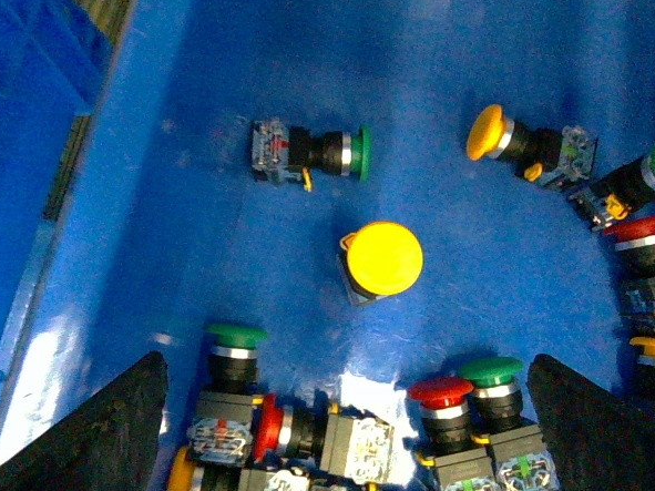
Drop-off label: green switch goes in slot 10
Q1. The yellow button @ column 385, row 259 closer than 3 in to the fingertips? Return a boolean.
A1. False

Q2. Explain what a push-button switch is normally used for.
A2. It is pressed to control a machine or an electrical circuit, such as starting or stopping it.

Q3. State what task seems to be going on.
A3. A gripper appears to be picking push-button switches out of a blue bin.

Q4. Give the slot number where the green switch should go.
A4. Slot 10

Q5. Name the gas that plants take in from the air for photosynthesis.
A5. Carbon dioxide

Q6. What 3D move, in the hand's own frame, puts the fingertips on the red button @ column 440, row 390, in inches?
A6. 2.6 in right, then 4.2 in down, then 3.8 in forward

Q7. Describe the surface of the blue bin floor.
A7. It is a glossy blue surface with small specks and bright patches of reflected light.

